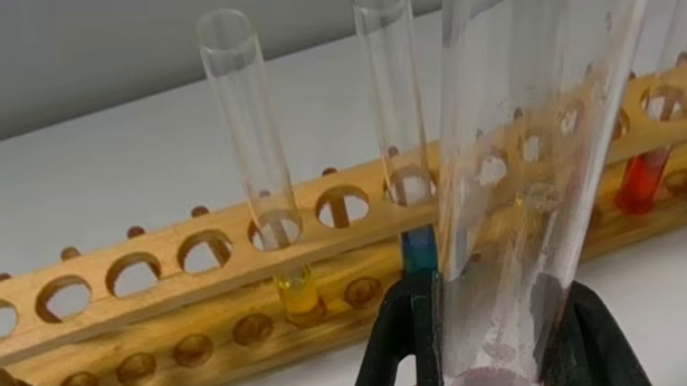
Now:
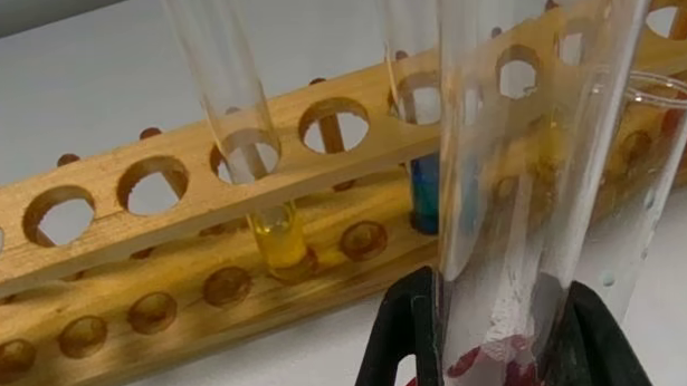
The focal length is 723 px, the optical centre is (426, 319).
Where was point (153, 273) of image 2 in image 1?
[193, 319]
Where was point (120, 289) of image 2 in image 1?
[166, 331]
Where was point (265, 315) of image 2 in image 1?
[284, 352]
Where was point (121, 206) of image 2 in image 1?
[180, 268]
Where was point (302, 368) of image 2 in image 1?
out of view
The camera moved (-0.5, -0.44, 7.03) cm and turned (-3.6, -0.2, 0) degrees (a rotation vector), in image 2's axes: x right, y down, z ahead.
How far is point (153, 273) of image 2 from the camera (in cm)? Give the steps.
Same point in image 1: (193, 319)
Lens distortion: small
With the camera's turn undone = (193, 319) rotated by (3.6, 0.2, 0) degrees = (195, 274)
Disparity in x = 195 - 153 = 42 px
Pixels from centre = 195 - 426 = -231 px
Depth = (focal length * move right - pixels from centre * move ahead) / disparity = (723 * (-0.5) - (-231) * 7.03) / 42 = (-361.5 - (-1623.93)) / 42 = 1262.43 / 42 = 30.1 cm
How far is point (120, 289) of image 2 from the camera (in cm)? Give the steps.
Same point in image 1: (166, 331)
Lens distortion: small
With the camera's turn undone = (166, 331) rotated by (3.6, 0.2, 0) degrees = (169, 286)
Disparity in x = 169 - 120 = 49 px
Pixels from centre = 169 - 426 = -257 px
Depth = (focal length * move right - pixels from centre * move ahead) / disparity = (723 * (-0.5) - (-257) * 7.03) / 49 = (-361.5 - (-1806.71)) / 49 = 1445.21 / 49 = 29.5 cm
